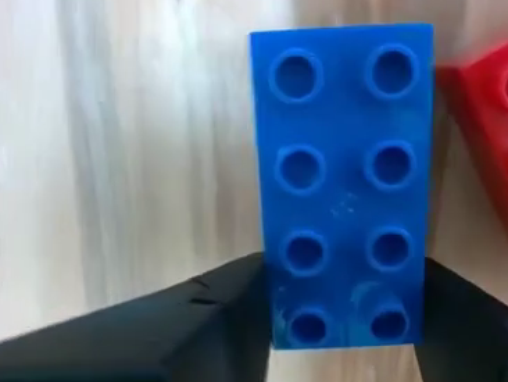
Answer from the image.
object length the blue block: 0.060 m
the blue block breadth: 0.031 m
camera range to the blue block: 0.078 m
